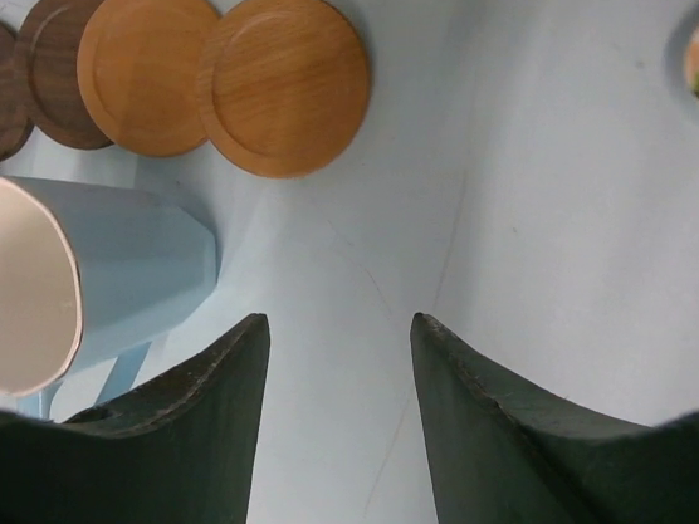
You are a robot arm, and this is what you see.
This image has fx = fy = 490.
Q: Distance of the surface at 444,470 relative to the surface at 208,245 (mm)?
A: 191 millimetres
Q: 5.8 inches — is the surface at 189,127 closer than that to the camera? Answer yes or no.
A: No
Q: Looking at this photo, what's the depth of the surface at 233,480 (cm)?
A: 10.1 centimetres
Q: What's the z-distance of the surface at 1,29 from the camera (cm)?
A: 29.5 centimetres
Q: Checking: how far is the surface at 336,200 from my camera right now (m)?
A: 0.252 metres
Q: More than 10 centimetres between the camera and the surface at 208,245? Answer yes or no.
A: Yes
